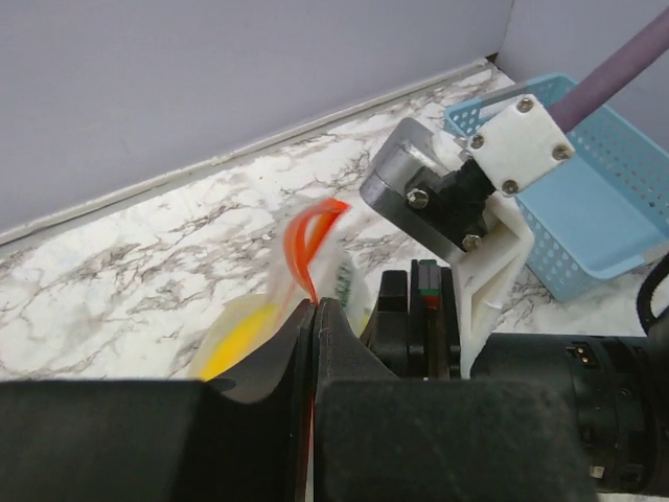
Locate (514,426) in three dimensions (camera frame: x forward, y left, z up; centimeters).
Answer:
(3.1, -1.3, -1.3)

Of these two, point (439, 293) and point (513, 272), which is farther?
point (439, 293)

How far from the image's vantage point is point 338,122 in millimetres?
667

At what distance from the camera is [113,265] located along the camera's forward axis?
1.730ft

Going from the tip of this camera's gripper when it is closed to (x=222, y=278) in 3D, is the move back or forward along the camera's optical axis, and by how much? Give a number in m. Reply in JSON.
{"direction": "forward", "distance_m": 0.365}

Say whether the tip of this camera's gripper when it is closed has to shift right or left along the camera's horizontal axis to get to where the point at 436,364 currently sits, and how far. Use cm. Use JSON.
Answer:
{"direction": "right", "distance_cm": 3.9}

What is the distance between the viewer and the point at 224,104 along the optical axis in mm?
578

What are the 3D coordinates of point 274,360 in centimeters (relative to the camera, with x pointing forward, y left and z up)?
(8.8, 1.4, -2.2)

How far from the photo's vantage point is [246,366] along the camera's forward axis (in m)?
0.084

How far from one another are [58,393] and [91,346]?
0.517m

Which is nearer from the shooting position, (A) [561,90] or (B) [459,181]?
(B) [459,181]

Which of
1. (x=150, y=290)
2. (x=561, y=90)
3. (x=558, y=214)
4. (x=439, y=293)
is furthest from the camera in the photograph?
(x=561, y=90)

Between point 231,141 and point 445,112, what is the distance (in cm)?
32.2

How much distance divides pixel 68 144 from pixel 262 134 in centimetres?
26.7

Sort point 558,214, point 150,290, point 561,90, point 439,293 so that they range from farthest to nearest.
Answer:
point 561,90 → point 558,214 → point 150,290 → point 439,293

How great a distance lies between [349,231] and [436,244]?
0.424 metres

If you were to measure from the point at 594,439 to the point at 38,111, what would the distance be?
0.587 metres

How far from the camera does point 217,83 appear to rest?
548 mm

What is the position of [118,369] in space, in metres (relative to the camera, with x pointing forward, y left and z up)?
(0.453, 0.245, -0.126)

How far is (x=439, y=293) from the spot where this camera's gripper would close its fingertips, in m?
0.046

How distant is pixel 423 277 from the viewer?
6.40 inches

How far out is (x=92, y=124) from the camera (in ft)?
1.667

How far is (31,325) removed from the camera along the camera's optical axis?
0.484 m

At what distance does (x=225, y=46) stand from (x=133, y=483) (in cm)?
57.4

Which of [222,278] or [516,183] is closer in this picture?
[516,183]

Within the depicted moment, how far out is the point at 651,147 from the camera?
0.510m

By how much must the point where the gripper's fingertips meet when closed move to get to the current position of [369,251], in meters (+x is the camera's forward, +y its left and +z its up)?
(0.383, -0.048, 0.025)
